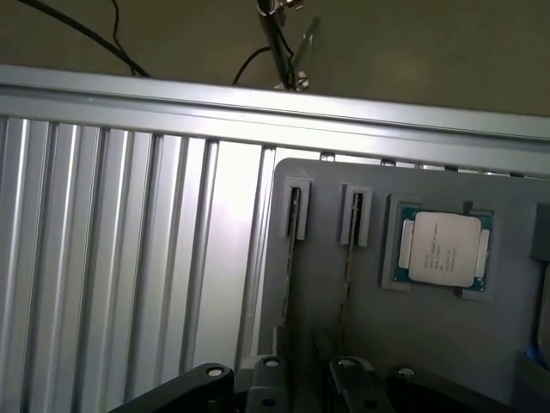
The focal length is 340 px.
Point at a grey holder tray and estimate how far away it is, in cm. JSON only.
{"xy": [430, 345], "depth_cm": 21.2}
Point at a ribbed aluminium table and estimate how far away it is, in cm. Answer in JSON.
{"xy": [130, 259], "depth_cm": 24.2}
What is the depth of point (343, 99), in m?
0.22
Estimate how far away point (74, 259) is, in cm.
24.6
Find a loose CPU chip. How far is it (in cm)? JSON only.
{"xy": [446, 249], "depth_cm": 19.7}
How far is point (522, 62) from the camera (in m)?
1.01
